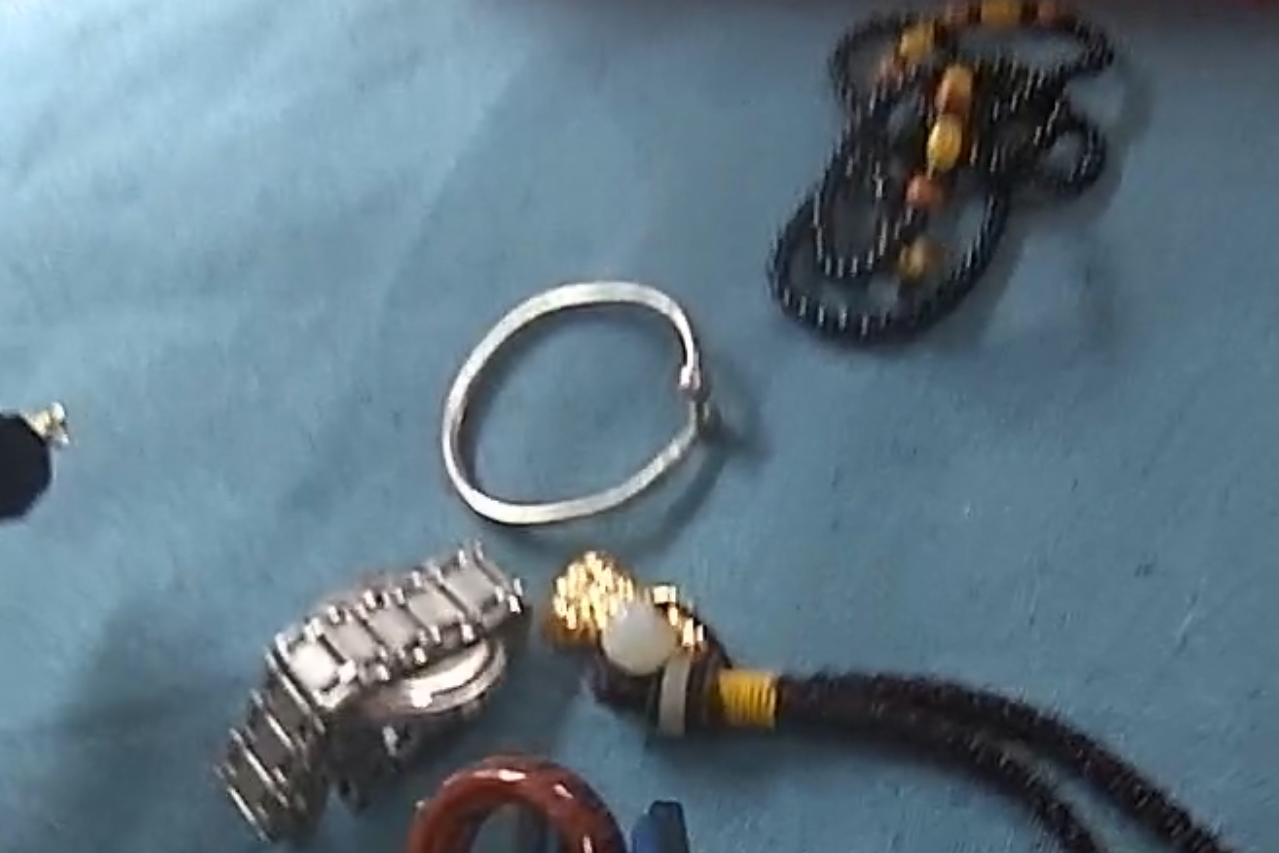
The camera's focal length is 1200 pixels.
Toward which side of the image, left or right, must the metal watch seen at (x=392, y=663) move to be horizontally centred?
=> right
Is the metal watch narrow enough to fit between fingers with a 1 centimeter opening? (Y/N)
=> N
